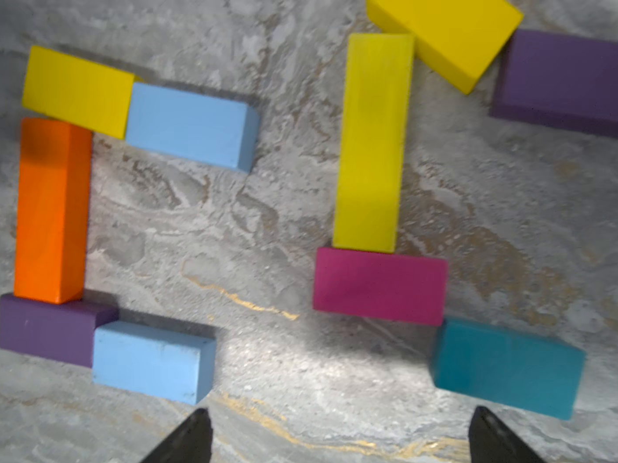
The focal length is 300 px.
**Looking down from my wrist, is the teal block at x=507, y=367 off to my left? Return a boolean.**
False

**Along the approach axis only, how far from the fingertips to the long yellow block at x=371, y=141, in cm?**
7.8 cm or so.

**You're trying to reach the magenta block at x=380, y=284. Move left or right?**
I'm going with right.

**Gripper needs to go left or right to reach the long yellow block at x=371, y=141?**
Confirmed: right.

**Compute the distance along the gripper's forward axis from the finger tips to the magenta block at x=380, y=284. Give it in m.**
Around 0.054 m to go.

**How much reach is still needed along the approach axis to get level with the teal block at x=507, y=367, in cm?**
It's 3.5 cm.

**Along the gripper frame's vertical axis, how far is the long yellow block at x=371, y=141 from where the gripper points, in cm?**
The gripper should go 7.2 cm up.

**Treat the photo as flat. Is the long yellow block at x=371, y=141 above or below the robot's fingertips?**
In the photo, the long yellow block at x=371, y=141 is above the robot's fingertips.

